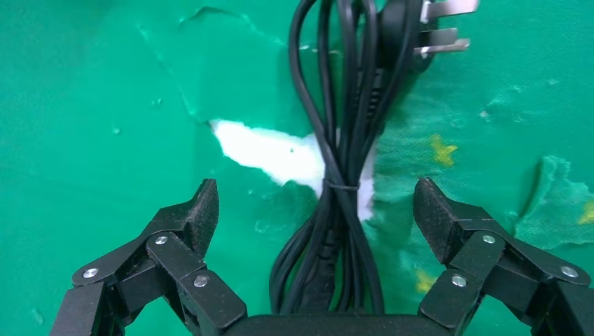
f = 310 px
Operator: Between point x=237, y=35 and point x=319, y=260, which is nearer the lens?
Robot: point x=319, y=260
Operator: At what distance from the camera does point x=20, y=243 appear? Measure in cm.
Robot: 27.5
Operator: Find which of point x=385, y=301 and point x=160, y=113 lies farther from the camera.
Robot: point x=160, y=113
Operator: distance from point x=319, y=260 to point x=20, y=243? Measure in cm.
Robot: 28.6
